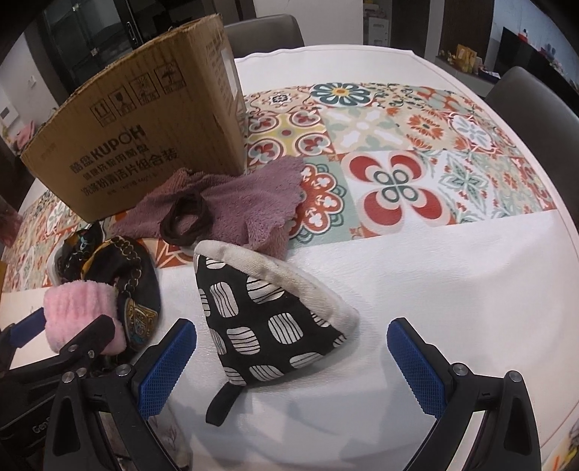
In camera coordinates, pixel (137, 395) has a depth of five centimetres.
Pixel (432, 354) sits seven centimetres from the camera.
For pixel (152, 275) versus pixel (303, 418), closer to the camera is pixel (303, 418).
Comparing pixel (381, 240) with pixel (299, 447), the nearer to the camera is pixel (299, 447).
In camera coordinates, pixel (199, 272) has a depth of twelve centimetres.
